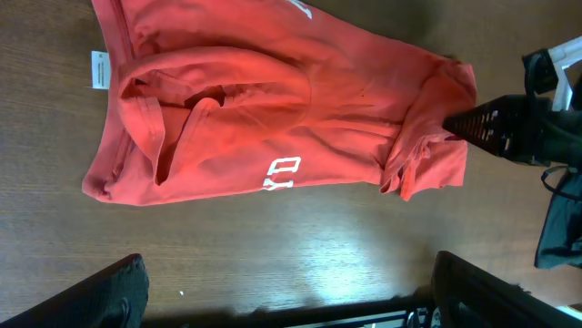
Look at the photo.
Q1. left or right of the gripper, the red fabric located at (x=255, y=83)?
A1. left

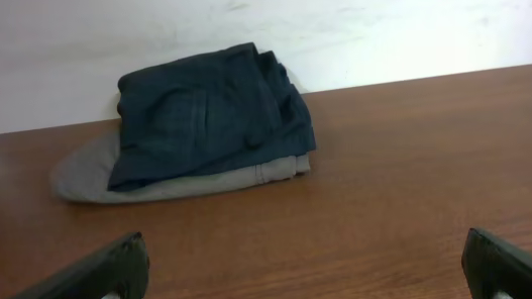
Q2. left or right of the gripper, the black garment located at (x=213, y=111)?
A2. left

